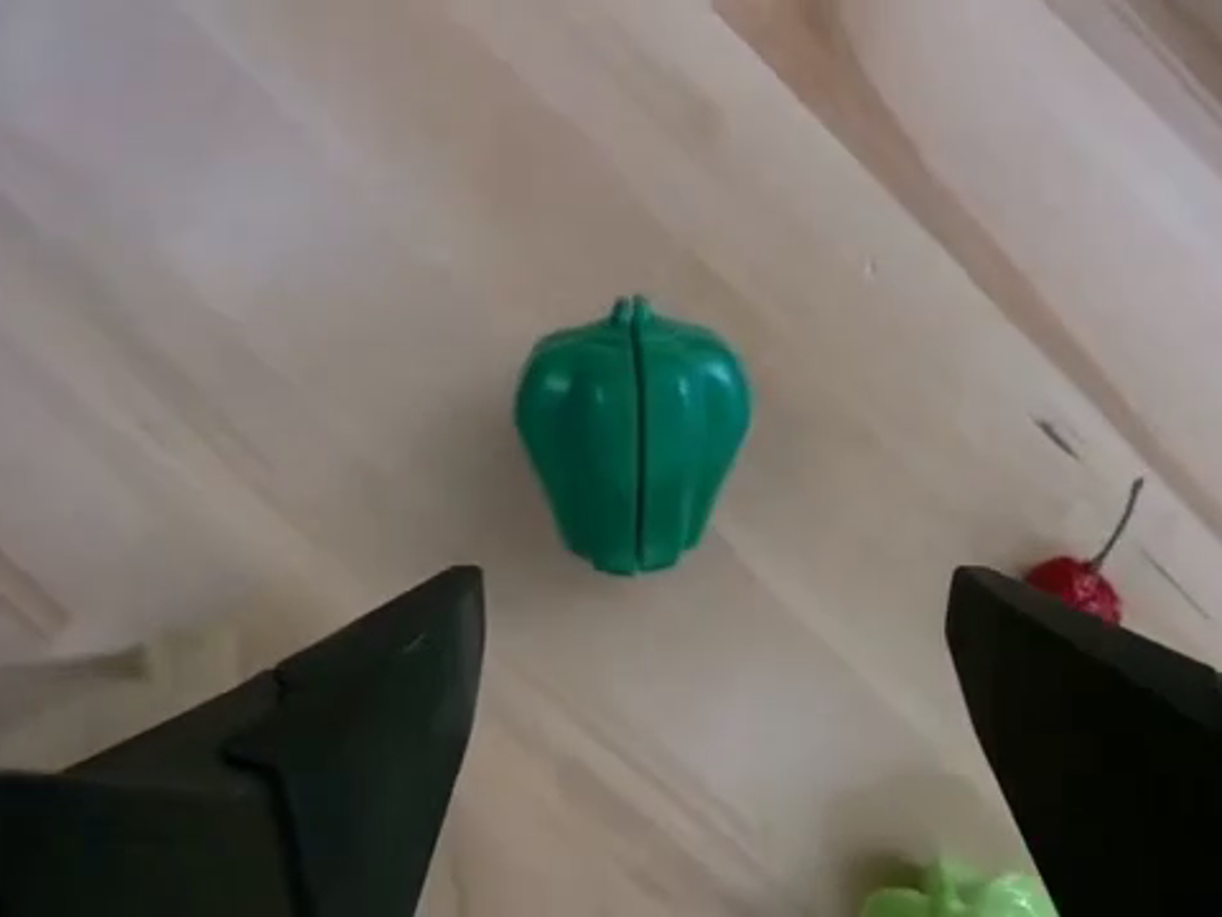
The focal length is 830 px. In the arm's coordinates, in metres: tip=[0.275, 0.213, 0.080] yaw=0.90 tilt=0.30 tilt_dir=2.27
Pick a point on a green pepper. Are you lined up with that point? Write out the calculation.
Green pepper: pixel (632, 469)
Where the gripper would land: (691, 540)
Error right in the image ≈ -0.012 m
Error up in the image ≈ 0.016 m
Image right, in the arm's axes = (cos(yaw), sin(yaw)) = (cos(0.90), sin(0.90)) = (0.622, 0.783)
Image up, in the arm's axes = (-sin(yaw), cos(yaw)) = (-0.783, 0.622)
Move = error right · image right + error up · image up = -0.012 · (0.622, 0.783) + 0.016 · (-0.783, 0.622) = (-0.020, 0.001) m
New position = tip + move = (0.275, 0.213) + (-0.020, 0.001) = (0.255, 0.214) m
Distance to move = √((-0.020)² + 0.001²) = 0.02002 m
Lined up (within 0.02 m)? 0.02002 ≥ 0.02, so no
